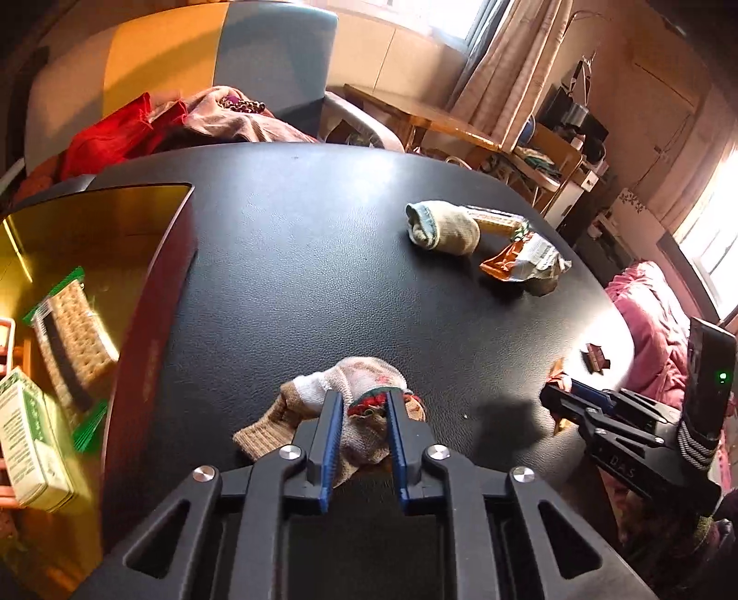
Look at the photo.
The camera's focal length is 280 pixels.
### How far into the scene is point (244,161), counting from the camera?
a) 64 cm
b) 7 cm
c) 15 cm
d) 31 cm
d)

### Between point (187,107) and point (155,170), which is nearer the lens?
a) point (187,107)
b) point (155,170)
b)

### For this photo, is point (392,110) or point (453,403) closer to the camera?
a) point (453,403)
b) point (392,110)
a)

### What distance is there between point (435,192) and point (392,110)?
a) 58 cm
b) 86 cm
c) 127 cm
a)

